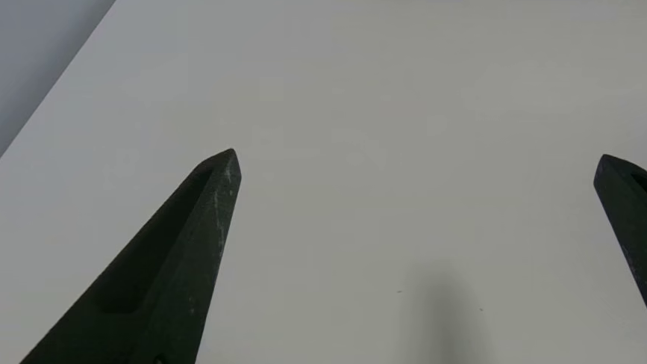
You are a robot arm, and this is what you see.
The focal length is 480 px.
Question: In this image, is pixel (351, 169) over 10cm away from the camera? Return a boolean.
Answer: True

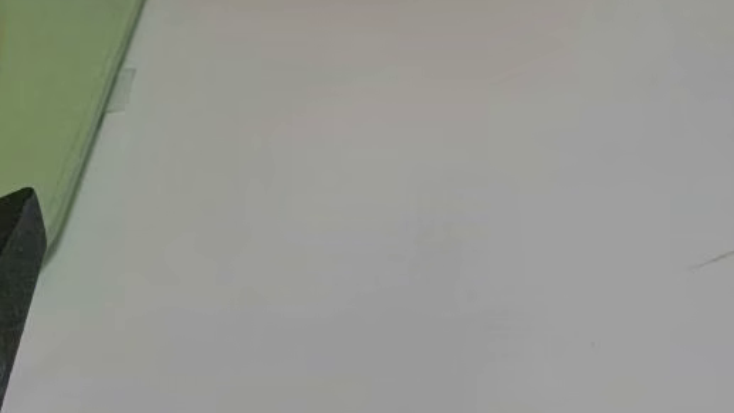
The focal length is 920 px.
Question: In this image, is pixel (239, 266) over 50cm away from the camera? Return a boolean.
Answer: False

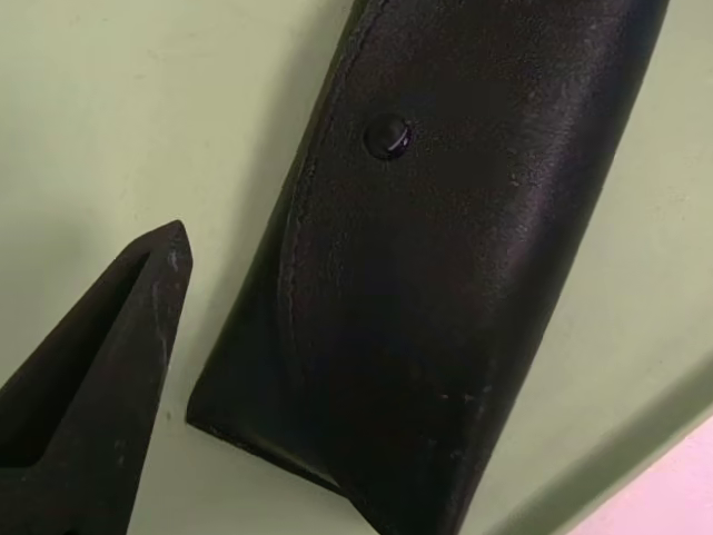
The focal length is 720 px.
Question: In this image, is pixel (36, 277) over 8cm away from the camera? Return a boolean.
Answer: True

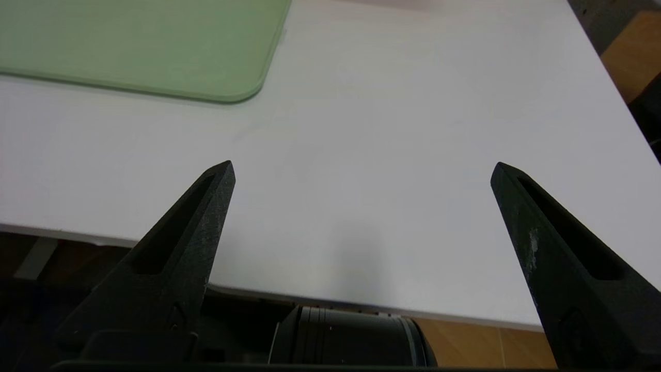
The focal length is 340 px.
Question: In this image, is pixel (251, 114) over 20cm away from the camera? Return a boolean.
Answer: True

